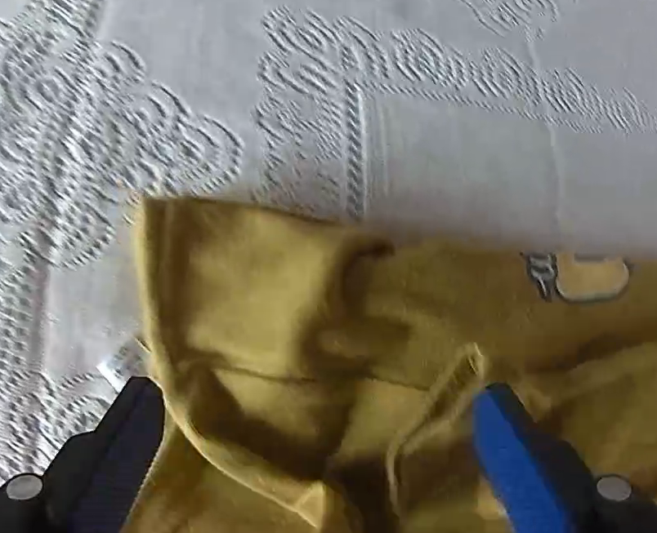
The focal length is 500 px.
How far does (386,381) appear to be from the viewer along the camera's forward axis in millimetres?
185

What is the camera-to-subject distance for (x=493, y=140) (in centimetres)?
23.7

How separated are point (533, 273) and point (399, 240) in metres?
0.062

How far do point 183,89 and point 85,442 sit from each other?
6.78 inches

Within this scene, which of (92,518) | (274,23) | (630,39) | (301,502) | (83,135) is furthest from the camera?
(630,39)

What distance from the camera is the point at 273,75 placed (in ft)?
0.722

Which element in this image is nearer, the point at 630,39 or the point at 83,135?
the point at 83,135

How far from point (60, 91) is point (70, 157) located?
0.118ft

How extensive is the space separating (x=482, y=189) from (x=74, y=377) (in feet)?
0.646

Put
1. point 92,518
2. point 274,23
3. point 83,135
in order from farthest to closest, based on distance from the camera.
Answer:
1. point 274,23
2. point 83,135
3. point 92,518

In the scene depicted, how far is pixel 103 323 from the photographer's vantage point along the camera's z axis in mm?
183

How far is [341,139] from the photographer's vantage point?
220 millimetres

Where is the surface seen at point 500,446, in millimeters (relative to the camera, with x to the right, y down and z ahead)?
(36, 38, 97)

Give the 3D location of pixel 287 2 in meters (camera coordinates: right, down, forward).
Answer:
(-0.020, -0.135, 0.231)

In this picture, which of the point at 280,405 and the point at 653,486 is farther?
the point at 653,486

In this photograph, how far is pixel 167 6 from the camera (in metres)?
0.218

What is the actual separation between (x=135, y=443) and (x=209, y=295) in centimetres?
9.1

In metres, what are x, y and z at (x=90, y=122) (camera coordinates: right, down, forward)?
(-0.105, -0.064, 0.198)

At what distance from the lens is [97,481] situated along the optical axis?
75 millimetres

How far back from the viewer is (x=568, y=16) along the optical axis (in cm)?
27.4

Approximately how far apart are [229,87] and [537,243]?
16.2 centimetres

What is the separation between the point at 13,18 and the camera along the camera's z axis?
20.0cm

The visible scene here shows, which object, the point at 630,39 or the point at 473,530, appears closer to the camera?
the point at 473,530
